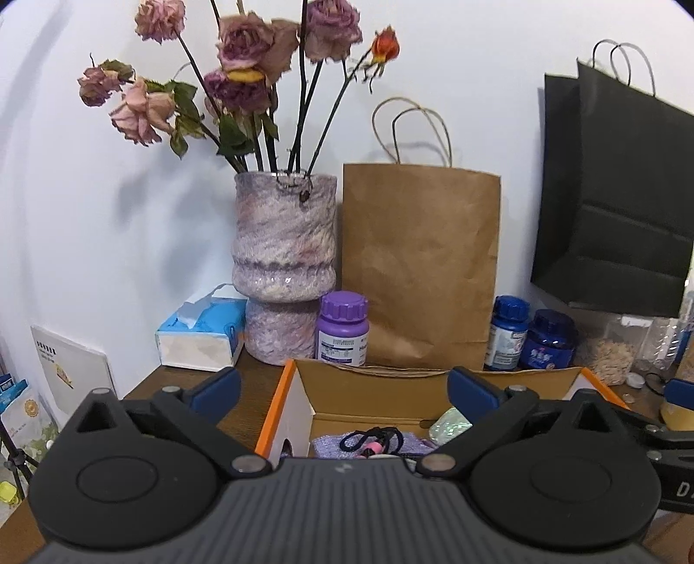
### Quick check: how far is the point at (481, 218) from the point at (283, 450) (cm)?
Just about 32.9 cm.

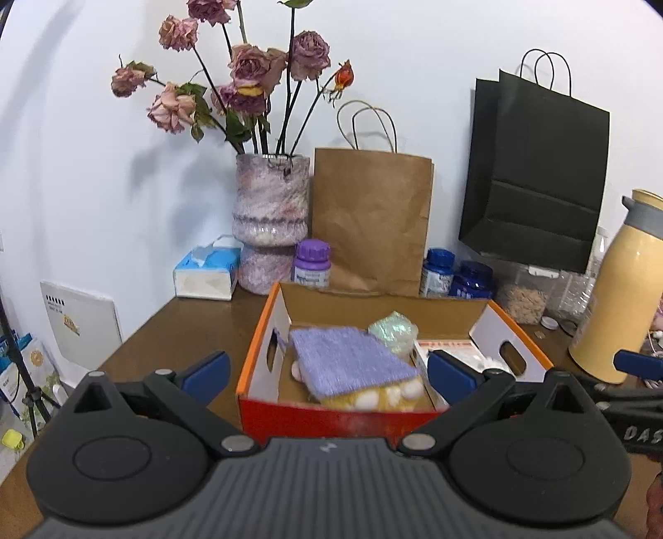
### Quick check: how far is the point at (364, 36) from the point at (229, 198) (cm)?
Just about 42.4 cm.

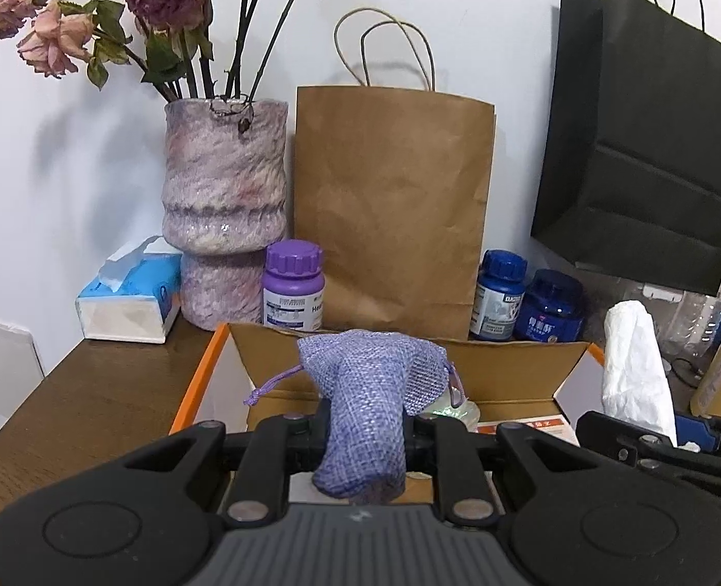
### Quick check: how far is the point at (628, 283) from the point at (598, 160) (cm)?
Just about 14.7 cm.

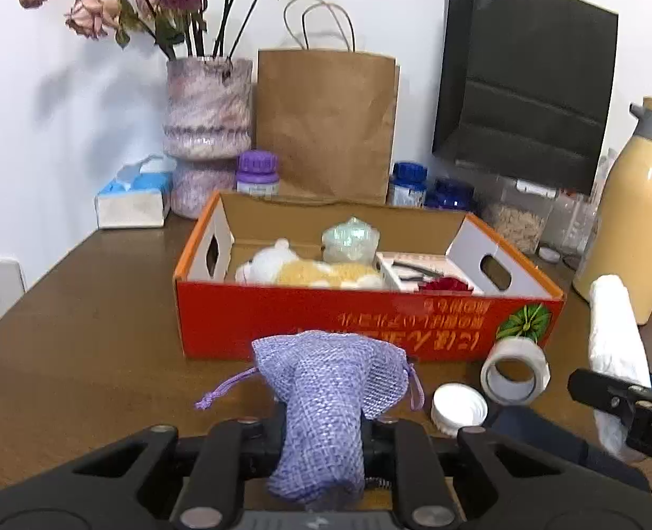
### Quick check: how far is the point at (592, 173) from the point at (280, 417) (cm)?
Just about 64.0 cm.

